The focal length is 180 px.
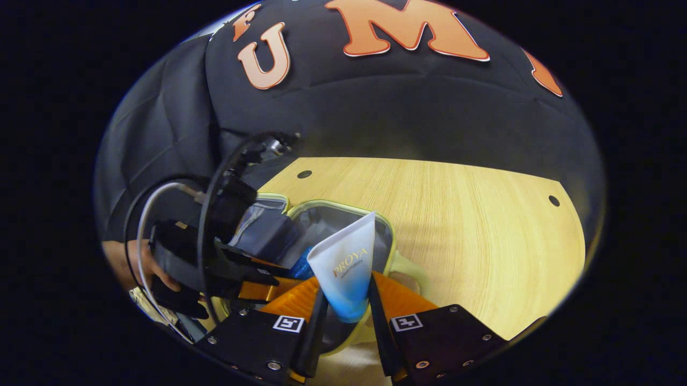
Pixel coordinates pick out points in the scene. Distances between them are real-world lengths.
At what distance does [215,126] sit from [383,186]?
933 millimetres

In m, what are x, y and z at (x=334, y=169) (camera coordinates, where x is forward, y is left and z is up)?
(0.587, 0.036, 0.110)

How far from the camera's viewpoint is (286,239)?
0.295 metres

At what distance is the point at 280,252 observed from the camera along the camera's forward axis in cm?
28.2

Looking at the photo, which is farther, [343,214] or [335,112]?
[335,112]

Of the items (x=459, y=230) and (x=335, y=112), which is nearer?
(x=459, y=230)

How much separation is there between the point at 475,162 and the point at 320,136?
1.719 feet

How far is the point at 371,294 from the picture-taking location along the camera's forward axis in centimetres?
10.5

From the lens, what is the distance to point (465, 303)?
16.5cm

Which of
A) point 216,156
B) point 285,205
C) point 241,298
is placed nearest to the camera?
point 241,298

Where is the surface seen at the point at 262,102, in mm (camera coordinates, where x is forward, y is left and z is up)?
(509, 319, 415)

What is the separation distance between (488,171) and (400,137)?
32.7cm

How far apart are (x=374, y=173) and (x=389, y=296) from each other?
0.452 meters

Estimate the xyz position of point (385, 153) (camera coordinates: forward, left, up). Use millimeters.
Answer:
(537, -130, 161)

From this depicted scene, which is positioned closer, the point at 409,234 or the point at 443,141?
the point at 409,234

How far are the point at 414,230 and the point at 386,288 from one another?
0.769ft

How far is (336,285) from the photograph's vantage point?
99 mm

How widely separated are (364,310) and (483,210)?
0.371 meters

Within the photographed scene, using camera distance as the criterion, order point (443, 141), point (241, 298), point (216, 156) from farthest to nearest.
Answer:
point (216, 156) → point (443, 141) → point (241, 298)

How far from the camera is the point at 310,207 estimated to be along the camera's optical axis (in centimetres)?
33.7

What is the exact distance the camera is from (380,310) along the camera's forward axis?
0.081m

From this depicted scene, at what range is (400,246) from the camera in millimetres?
295

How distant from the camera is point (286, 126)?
0.572 m
